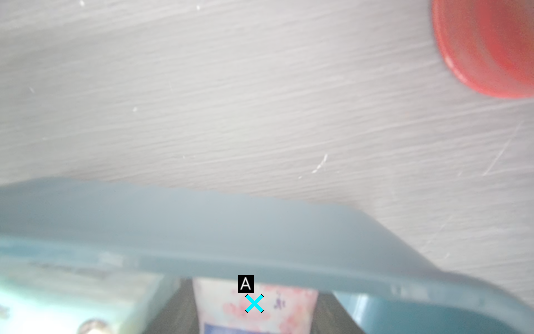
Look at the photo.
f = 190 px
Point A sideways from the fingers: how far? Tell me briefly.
About 0.1 inches left.

